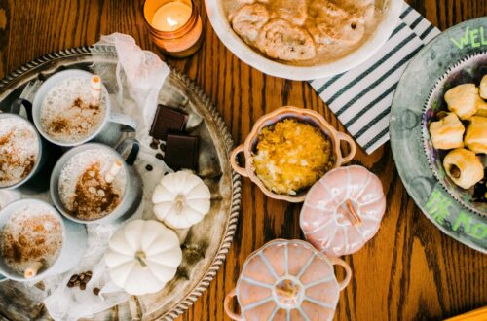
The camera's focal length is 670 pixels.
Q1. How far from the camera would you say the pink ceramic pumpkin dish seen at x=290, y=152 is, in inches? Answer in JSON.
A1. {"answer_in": 33.9}

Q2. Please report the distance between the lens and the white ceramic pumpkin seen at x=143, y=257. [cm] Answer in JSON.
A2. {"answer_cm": 81.9}

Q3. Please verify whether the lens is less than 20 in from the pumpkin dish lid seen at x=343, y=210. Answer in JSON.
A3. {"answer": false}

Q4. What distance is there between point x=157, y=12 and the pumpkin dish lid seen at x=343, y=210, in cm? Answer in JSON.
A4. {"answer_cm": 37.3}

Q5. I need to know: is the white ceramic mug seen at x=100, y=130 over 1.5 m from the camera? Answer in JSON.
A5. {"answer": false}

